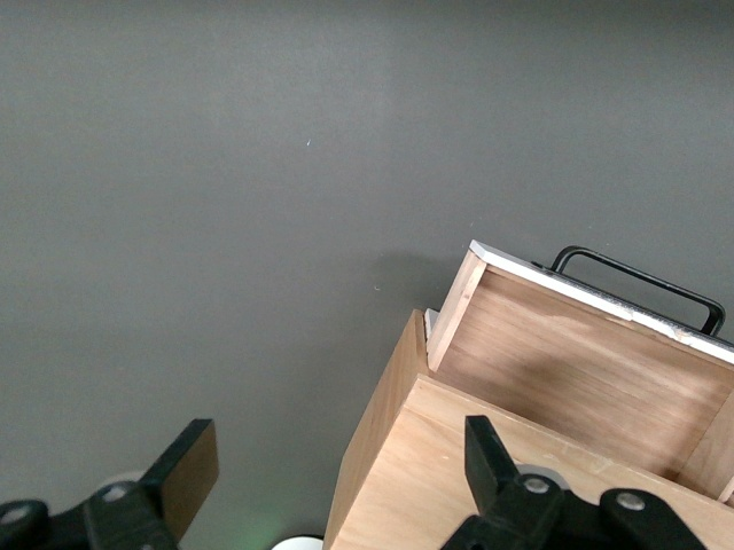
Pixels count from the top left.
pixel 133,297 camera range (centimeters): 61.6
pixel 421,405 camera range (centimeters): 39.0
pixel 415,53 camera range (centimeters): 51.6
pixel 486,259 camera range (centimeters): 37.9
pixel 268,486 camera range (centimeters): 66.9
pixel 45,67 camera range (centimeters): 55.3
